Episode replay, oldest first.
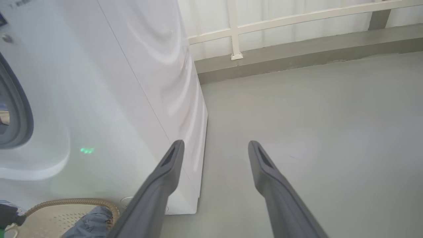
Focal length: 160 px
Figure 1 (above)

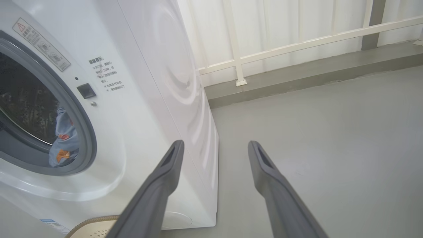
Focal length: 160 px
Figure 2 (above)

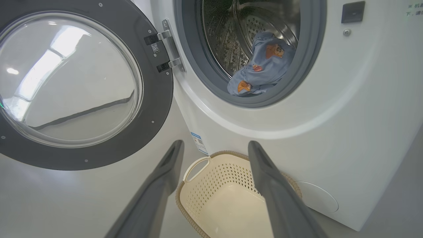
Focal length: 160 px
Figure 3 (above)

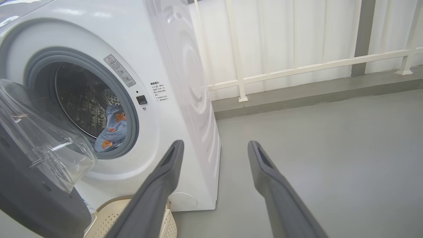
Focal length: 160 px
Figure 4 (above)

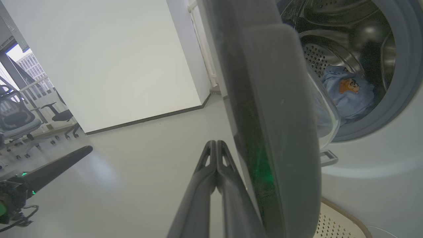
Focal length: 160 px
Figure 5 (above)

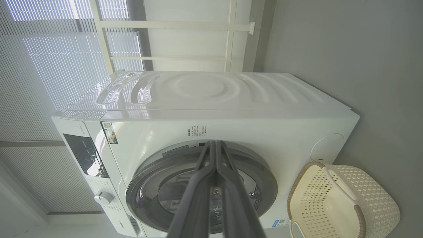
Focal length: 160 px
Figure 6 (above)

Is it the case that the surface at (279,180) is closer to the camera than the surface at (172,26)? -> Yes.
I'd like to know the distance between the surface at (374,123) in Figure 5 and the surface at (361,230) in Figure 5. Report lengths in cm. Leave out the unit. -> 25.0
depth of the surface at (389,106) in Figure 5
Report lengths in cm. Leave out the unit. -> 24.3
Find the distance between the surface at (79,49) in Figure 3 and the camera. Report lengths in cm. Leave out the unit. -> 34.4
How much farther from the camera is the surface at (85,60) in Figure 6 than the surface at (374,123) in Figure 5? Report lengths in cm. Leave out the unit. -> 76.2
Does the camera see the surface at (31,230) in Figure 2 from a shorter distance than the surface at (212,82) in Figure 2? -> Yes.
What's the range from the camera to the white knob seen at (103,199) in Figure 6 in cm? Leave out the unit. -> 52.2
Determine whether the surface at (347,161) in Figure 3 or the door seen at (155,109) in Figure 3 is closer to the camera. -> surface at (347,161) in Figure 3
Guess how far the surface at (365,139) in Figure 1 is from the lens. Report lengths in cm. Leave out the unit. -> 48.1
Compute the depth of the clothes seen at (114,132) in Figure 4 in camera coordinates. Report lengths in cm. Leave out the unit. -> 51.8
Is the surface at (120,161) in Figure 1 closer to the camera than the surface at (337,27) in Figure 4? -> Yes.
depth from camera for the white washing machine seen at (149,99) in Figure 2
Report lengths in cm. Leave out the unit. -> 24.8
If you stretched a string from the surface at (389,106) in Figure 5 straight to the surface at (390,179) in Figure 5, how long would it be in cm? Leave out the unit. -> 13.5
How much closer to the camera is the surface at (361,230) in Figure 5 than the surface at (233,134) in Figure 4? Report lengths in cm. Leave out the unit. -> 71.4
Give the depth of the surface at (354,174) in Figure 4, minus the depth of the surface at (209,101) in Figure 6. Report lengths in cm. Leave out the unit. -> 11.9
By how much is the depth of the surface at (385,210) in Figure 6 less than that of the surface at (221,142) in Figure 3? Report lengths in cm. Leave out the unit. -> 21.5
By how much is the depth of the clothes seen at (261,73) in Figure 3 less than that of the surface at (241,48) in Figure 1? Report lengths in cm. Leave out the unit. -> 71.1
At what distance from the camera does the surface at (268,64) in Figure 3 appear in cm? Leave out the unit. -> 35.4
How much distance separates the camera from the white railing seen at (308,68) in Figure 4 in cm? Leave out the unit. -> 116.5
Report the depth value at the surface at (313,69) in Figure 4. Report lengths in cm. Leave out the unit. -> 116.0
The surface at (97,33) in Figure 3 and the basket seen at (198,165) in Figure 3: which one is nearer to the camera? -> surface at (97,33) in Figure 3
